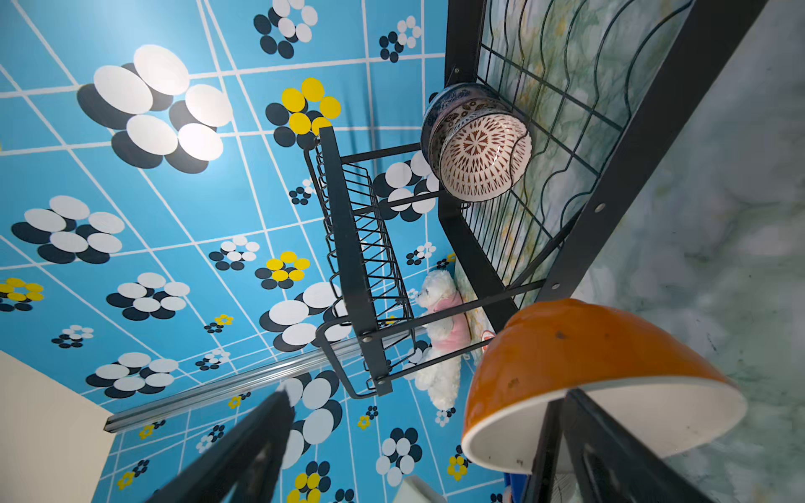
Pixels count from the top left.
Query: Q: Based on the wrist camera image, which vertical direction must the end effector shift to point directly at the brown-and-white patterned bowl at (484, 154)?
Result: I'd say up.
Query: Is the brown-and-white patterned bowl at (484, 154) positioned to the left or right of the gripper in this frame?
Result: My answer: right.
Query: How much does the wrist need to advance for the fingertips to be even with the brown-and-white patterned bowl at (484, 154)?
Result: About 29.7 cm.
